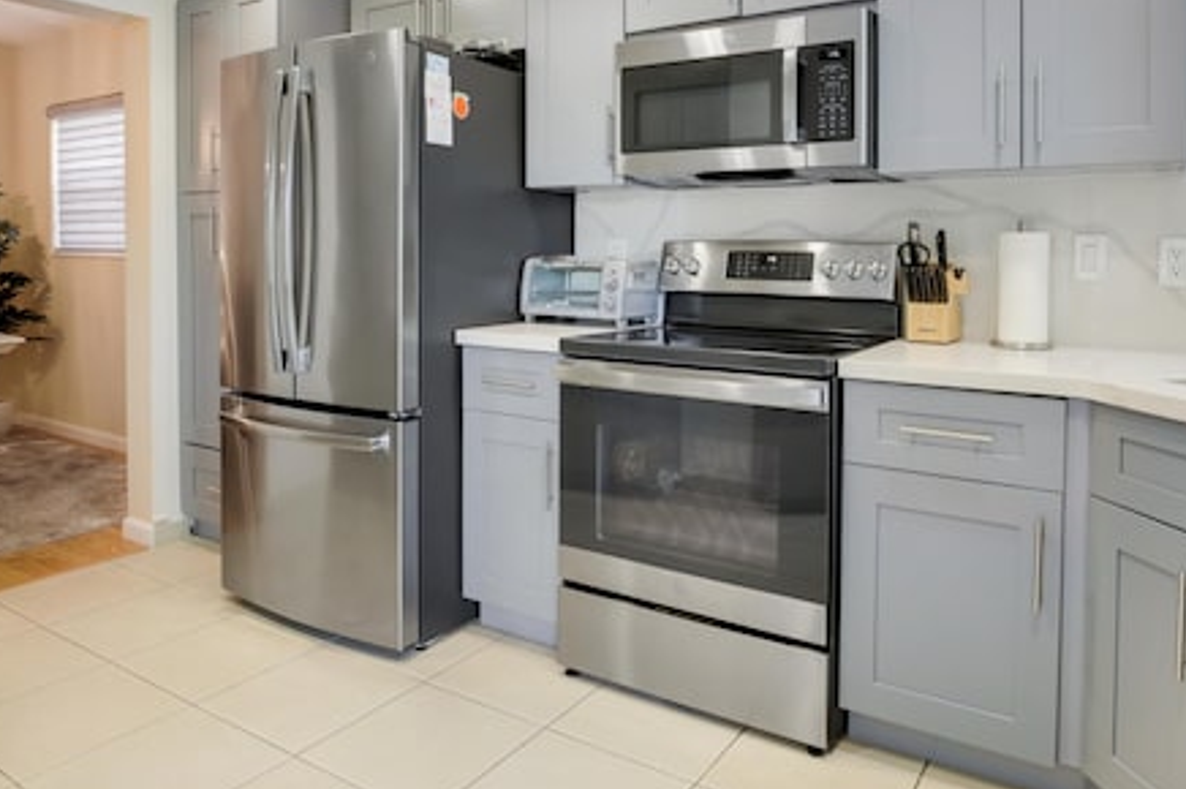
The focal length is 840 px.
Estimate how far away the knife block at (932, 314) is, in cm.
228.9
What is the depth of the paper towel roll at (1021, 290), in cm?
218.6
